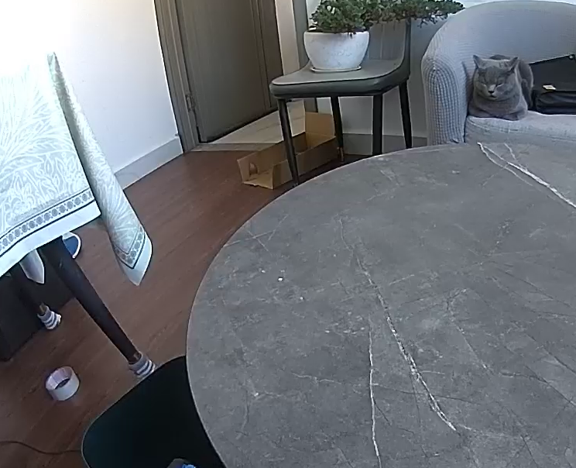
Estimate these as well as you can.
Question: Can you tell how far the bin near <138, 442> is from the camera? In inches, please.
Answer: 24.1 inches.

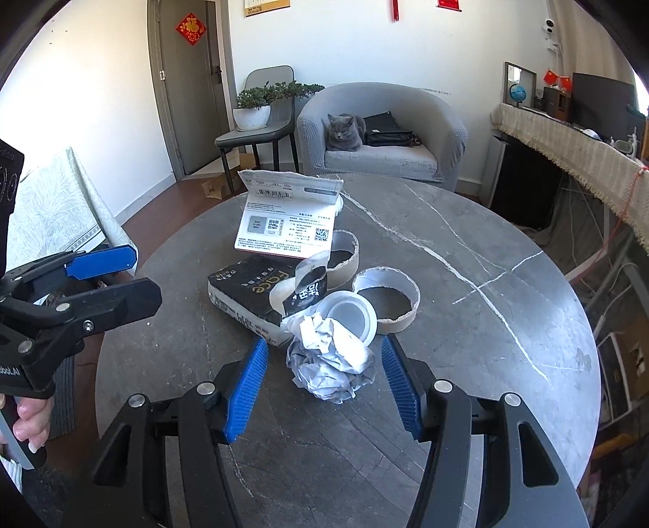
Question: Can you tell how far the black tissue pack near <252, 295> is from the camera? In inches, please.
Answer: 6.0 inches.

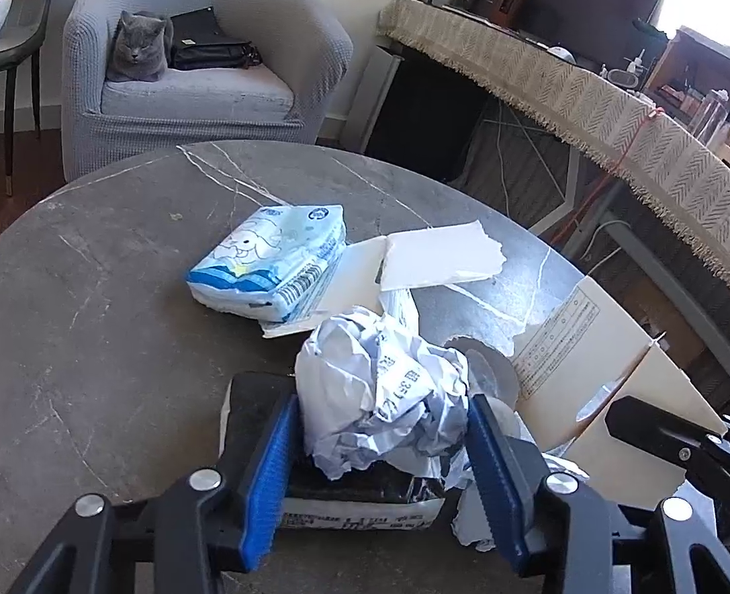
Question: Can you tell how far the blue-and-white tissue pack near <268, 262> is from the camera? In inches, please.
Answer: 7.2 inches.

